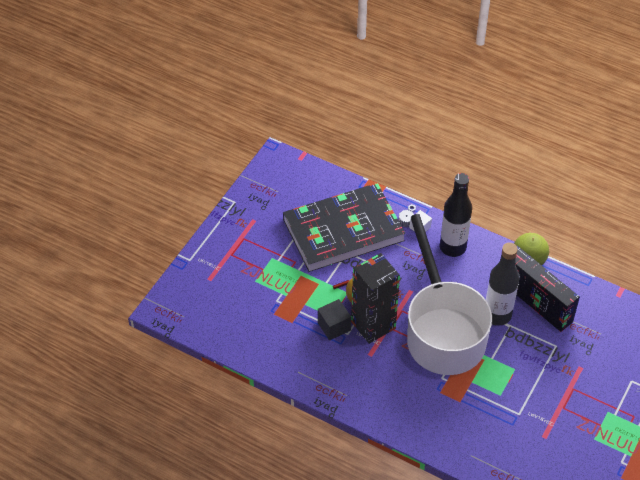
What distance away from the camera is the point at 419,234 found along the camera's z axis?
2872 millimetres

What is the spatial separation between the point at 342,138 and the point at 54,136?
0.870 metres

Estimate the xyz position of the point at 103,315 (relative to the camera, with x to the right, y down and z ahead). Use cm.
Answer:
(-59.1, 20.6, 371.9)

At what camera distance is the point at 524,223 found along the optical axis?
391.4cm

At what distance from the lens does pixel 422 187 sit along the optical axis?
13.105 feet

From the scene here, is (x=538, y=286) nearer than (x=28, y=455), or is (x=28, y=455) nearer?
(x=538, y=286)

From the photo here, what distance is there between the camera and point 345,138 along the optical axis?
4.110m

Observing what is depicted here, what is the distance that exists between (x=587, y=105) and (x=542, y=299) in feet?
4.909

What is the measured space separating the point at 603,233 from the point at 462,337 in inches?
46.62

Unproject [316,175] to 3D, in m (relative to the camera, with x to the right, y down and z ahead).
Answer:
(-0.008, -0.148, 3.120)

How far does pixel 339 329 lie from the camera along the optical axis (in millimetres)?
2835

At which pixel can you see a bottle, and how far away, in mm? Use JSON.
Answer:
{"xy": [503, 286], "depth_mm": 2760}

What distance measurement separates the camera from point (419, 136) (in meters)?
4.115

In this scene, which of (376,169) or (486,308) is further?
(376,169)

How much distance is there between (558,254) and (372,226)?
3.347 ft

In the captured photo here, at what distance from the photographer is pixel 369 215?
3014 millimetres

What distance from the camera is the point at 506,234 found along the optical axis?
3.890 meters

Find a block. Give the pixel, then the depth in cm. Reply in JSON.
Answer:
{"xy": [334, 319], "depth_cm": 281.7}

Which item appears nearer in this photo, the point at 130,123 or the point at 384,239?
the point at 384,239
